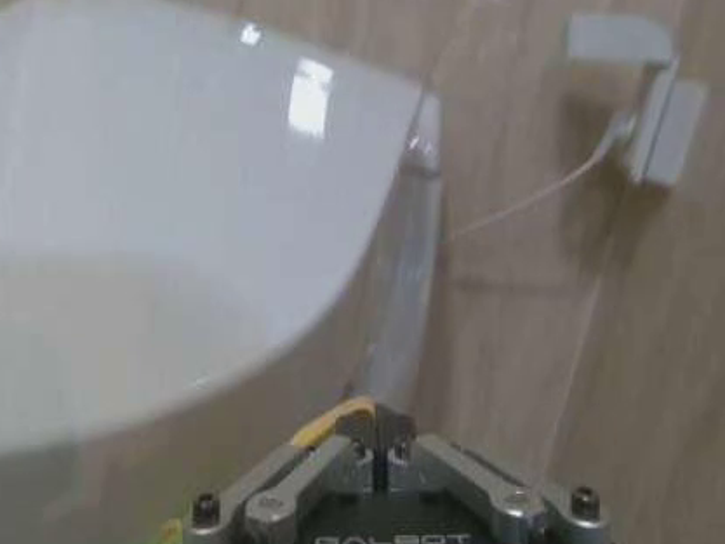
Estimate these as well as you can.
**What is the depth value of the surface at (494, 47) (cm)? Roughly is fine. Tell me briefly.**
Approximately 78 cm.

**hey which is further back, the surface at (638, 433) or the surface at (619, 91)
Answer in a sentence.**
The farther one is the surface at (619, 91).

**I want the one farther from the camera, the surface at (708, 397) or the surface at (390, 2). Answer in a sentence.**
I think the surface at (390, 2).

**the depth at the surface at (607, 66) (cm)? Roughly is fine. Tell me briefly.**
77 cm.

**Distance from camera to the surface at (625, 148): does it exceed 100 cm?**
no

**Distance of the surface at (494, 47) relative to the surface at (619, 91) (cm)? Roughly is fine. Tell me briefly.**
approx 18 cm

